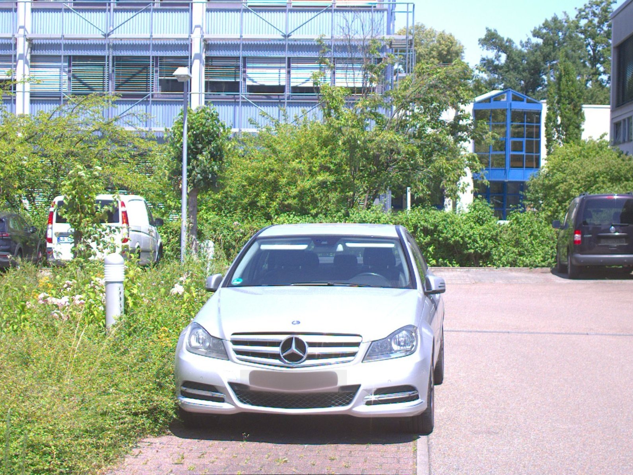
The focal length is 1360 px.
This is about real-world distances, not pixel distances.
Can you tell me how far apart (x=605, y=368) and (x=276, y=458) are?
606 centimetres

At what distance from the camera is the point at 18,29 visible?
46195mm

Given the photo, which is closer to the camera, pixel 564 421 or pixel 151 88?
pixel 564 421

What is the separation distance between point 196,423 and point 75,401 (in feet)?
4.65

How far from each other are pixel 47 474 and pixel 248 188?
28928mm

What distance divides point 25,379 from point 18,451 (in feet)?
3.94

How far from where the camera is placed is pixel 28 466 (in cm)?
667

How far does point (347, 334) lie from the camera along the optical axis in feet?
29.1

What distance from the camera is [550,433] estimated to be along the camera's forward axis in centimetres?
965

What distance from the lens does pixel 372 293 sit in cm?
990

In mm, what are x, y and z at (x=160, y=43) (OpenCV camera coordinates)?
(-5302, -6524, 45850)

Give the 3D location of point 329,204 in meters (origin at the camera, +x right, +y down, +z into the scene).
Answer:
(0.34, -0.85, 34.67)

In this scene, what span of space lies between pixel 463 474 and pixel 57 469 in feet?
8.00

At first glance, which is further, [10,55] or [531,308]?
[10,55]

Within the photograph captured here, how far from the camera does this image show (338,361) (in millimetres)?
8897

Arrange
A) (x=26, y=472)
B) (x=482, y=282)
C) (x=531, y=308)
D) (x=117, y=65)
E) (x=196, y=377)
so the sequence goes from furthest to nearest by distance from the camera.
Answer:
(x=117, y=65) → (x=482, y=282) → (x=531, y=308) → (x=196, y=377) → (x=26, y=472)

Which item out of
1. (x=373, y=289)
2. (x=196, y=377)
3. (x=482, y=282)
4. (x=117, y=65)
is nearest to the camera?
(x=196, y=377)

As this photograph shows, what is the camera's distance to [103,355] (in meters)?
9.74

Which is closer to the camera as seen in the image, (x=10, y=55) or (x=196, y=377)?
(x=196, y=377)

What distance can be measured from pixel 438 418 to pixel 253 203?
86.8ft

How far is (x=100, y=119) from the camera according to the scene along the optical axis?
37454mm

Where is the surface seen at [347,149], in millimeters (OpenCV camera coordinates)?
(803, -2319, 35719)

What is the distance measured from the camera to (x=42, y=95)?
46.1 m
